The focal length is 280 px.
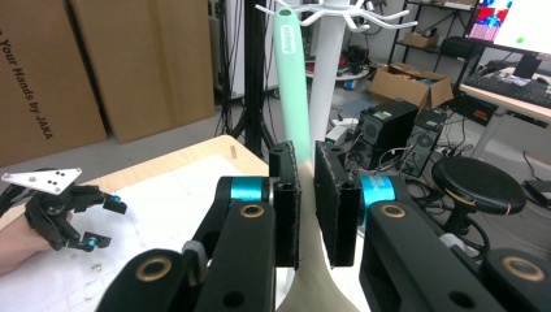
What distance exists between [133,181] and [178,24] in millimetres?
1434

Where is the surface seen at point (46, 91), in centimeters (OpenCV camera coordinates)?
(-130.6, -37.1, 159.8)

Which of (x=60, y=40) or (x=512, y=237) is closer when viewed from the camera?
(x=512, y=237)

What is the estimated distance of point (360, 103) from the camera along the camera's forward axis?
2.644m

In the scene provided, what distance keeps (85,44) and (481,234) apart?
2265mm

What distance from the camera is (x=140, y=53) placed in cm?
170.2

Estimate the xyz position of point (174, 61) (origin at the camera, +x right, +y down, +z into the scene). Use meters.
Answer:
(-0.662, -0.630, 1.867)

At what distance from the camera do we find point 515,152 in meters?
2.077

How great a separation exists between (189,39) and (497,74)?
179.7cm

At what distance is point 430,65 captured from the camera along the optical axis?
282.9cm

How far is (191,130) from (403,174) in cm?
150.3

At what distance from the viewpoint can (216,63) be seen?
223.8 cm

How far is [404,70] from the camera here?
103.88 inches

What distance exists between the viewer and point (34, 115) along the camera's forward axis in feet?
5.292

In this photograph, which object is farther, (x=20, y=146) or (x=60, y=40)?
(x=20, y=146)

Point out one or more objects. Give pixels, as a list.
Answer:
- hooks [338,11]

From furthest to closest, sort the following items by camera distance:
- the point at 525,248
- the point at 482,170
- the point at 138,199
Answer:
the point at 525,248 > the point at 482,170 > the point at 138,199

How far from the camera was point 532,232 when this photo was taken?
1.470 meters
